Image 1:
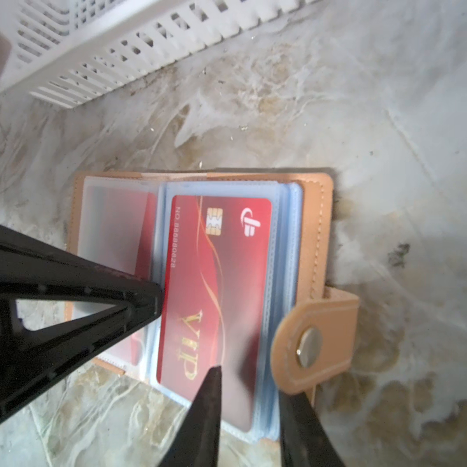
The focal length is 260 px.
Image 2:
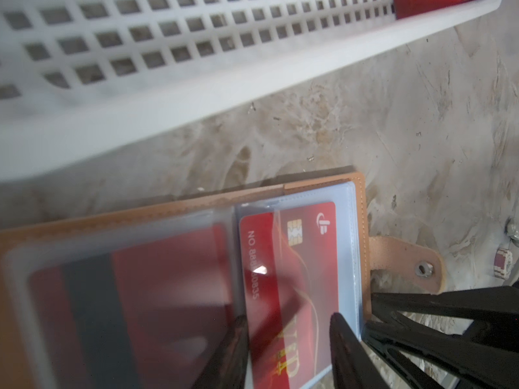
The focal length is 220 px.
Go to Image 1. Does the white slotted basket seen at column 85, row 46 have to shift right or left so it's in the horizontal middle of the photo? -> right
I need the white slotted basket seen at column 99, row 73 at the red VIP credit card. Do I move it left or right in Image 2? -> right
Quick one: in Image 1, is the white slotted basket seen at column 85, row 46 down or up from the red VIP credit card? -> up
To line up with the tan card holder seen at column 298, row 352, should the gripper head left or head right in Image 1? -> right
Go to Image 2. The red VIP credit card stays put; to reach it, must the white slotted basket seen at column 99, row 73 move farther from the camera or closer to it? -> farther
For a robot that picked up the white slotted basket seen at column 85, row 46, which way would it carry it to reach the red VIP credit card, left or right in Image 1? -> right
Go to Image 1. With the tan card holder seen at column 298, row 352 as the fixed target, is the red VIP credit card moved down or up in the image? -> down
